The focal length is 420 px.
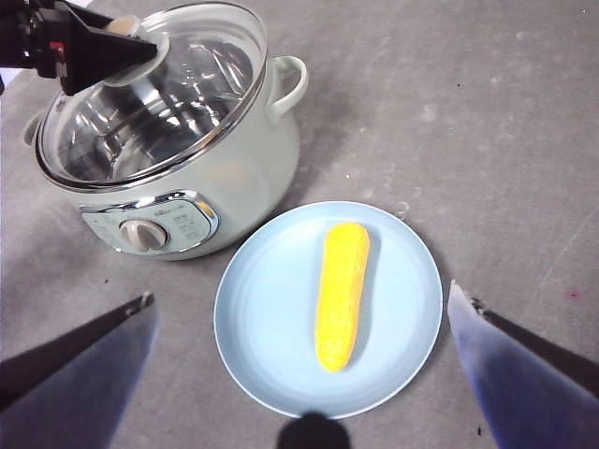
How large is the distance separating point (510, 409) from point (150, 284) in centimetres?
40.7

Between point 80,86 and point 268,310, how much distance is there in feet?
0.816

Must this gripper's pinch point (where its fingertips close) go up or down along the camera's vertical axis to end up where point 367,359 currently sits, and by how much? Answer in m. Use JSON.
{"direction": "down", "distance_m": 0.085}

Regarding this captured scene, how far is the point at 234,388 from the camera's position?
36.2 centimetres

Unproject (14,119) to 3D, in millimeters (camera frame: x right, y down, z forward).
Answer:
(-490, -174, 708)

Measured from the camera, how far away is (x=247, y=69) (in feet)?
1.394

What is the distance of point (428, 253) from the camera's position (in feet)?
1.189

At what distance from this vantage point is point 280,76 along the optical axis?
1.321 ft

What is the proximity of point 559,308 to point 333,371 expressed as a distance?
18.5 cm

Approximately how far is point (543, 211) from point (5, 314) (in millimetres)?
568

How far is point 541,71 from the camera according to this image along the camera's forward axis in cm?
47.5

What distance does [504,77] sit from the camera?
0.485 meters

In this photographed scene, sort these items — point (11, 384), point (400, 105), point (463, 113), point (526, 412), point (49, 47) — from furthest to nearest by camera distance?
point (400, 105)
point (463, 113)
point (49, 47)
point (526, 412)
point (11, 384)

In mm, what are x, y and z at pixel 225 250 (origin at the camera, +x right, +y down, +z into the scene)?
(-87, 29, 448)

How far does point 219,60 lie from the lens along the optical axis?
0.464 metres

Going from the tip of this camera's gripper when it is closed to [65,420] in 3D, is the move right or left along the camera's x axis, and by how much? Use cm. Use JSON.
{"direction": "left", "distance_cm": 4.9}

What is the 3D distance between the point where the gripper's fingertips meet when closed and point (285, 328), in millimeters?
253

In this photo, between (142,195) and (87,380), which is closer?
(87,380)

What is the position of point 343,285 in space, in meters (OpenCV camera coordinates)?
(0.030, 0.053, 0.355)

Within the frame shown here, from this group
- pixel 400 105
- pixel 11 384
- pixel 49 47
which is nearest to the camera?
pixel 11 384

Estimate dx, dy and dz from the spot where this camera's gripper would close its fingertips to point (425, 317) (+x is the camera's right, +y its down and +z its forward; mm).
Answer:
(97, 51, 211)

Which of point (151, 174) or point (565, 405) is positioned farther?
point (151, 174)

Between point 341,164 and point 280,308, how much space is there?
18.1 centimetres

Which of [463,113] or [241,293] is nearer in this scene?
[241,293]

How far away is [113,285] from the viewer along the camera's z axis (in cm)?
45.7

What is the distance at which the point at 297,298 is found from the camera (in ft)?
1.280

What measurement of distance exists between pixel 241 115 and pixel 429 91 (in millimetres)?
259
